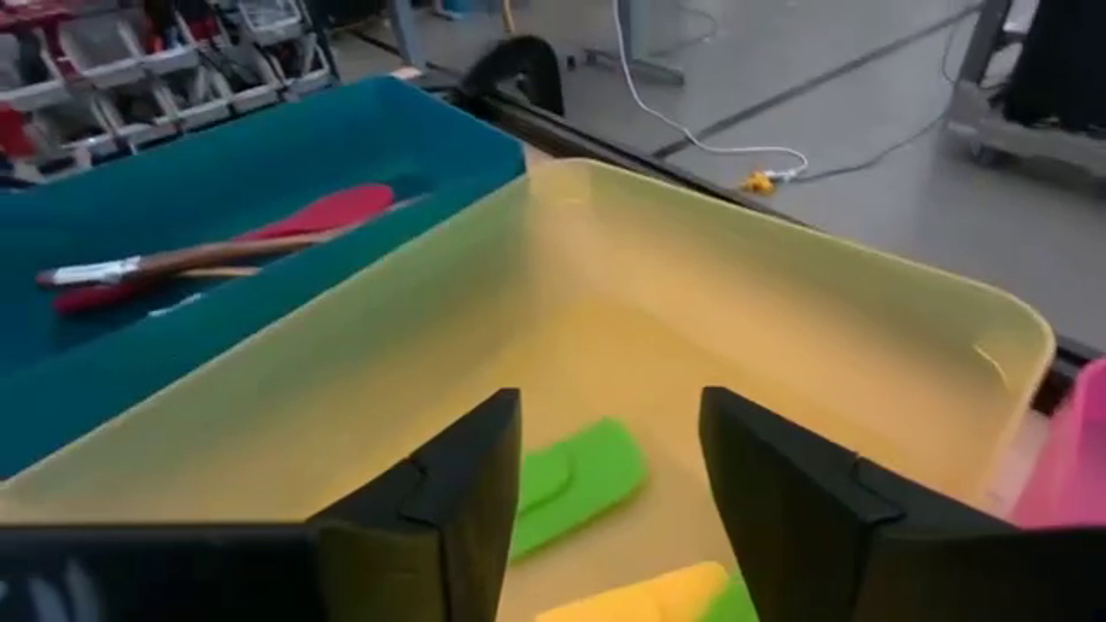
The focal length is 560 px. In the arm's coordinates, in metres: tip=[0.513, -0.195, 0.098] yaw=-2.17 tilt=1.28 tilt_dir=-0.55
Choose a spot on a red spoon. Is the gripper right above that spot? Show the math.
Red spoon: pixel (329, 211)
Where the gripper would land: (637, 611)
Gap right in the picture ≈ -0.164 m
Gap up in the picture ≈ 0.242 m
Picture right, in the arm's axes = (cos(yaw), sin(yaw)) = (cos(-2.17), sin(-2.17)) = (-0.564, -0.826)
Picture up, in the arm's axes = (-sin(yaw), cos(yaw)) = (0.826, -0.564)
Move = gap right × picture right + gap up × picture up = -0.164 × (-0.564, -0.826) + 0.242 × (0.826, -0.564) = (0.292, -0.001) m
Target = tip + move = (0.513, -0.195) + (0.292, -0.001) = (0.805, -0.196) m
Distance to move = √(0.292² + (-0.001)²) = 0.292 m
Lined up (within 0.02 m)? 0.292 ≥ 0.02, so no
